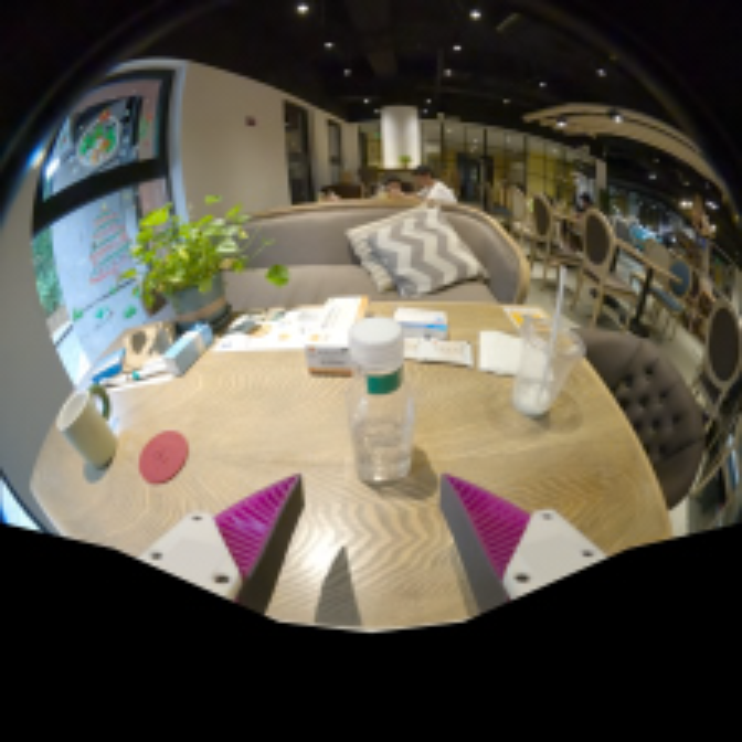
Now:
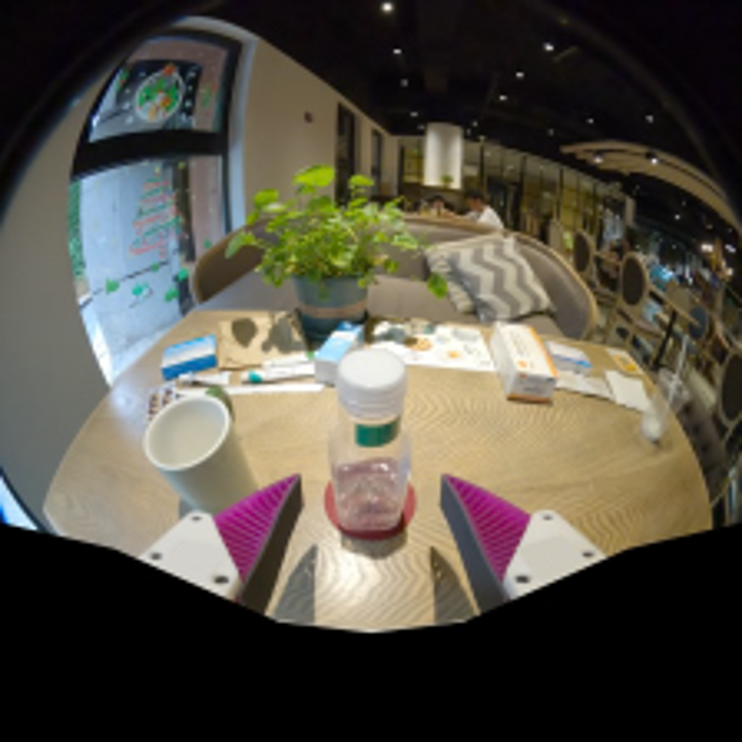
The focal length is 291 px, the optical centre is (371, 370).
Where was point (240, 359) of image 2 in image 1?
[133, 364]
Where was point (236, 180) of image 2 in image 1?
[179, 197]
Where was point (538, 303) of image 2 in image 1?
[464, 270]
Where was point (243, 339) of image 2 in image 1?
[137, 348]
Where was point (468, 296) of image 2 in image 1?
[388, 273]
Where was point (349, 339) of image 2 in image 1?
[193, 337]
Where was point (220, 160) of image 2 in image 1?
[163, 182]
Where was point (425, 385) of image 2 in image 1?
[241, 368]
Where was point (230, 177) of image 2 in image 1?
[173, 195]
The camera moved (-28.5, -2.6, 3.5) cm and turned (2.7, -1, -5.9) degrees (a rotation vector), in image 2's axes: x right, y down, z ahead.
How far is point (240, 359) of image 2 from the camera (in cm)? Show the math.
Same point in image 1: (133, 364)
Lens distortion: too large to triangulate
Depth by eye ≈ 43.3 cm
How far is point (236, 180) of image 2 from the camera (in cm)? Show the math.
Same point in image 1: (179, 197)
Lens distortion: too large to triangulate
Depth by eye ≈ 133.6 cm
